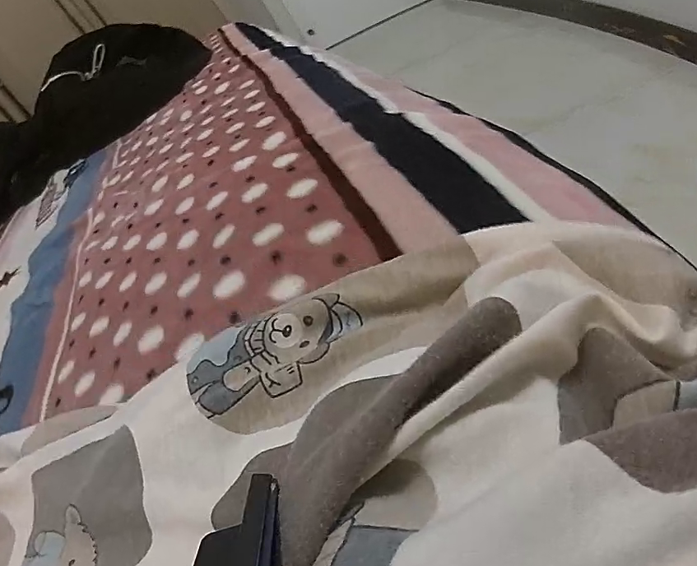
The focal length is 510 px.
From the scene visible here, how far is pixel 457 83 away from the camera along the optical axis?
155.0cm

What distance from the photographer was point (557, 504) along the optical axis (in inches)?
3.37

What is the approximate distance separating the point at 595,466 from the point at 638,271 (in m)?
0.084

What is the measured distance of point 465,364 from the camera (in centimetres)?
12.5

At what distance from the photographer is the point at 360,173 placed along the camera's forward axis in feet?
0.996

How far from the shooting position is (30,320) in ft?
1.405

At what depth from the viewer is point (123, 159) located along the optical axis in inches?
25.45

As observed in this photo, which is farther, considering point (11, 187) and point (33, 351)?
point (11, 187)

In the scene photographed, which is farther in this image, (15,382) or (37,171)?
(37,171)

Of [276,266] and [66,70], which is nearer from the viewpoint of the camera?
[276,266]

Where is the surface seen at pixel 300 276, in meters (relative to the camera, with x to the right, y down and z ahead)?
(-0.024, -0.003, 0.253)

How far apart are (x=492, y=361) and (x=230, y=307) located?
0.173 m

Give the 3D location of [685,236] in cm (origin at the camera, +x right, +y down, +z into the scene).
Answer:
(61.4, -10.8, 77.6)

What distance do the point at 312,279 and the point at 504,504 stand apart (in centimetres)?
16.9

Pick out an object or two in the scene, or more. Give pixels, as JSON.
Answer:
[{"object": "pants", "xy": [511, 460]}]

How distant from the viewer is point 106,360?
0.958 ft

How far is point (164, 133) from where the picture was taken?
0.622 meters

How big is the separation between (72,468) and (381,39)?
7.876ft
